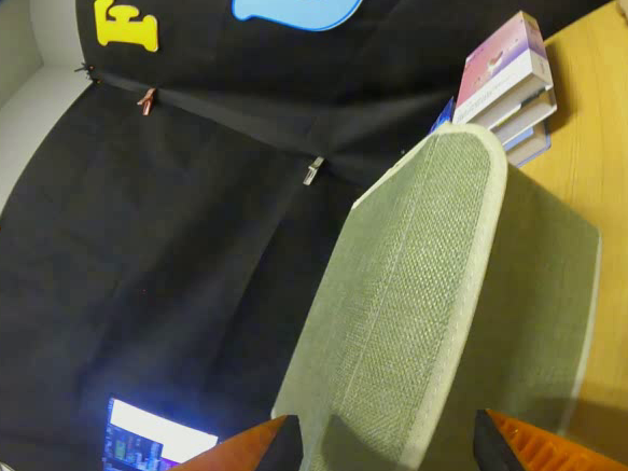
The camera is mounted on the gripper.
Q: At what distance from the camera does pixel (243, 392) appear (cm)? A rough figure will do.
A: About 96cm
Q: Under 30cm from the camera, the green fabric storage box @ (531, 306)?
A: Yes
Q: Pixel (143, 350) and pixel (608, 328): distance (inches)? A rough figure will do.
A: About 44in
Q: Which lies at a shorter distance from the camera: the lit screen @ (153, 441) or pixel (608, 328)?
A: Pixel (608, 328)
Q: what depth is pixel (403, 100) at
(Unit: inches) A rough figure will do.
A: About 34in
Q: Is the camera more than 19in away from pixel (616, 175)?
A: No
